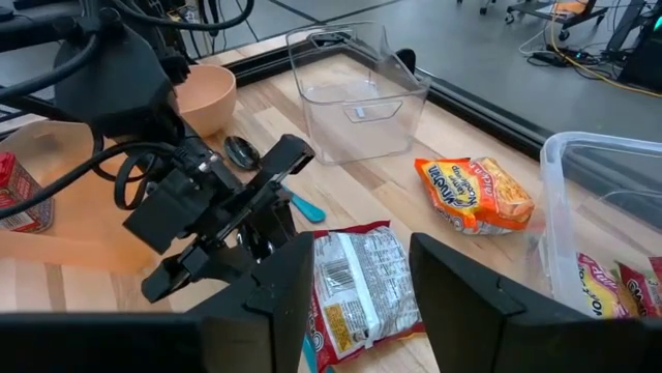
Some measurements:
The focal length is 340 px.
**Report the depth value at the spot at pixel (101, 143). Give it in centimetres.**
22.8cm

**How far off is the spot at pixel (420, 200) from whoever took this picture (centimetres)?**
43.1cm

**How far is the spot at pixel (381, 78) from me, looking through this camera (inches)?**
25.0in

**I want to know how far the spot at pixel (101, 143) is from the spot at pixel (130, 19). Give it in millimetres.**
94mm

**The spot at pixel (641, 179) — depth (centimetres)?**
27.4cm

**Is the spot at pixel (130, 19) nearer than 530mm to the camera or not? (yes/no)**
yes

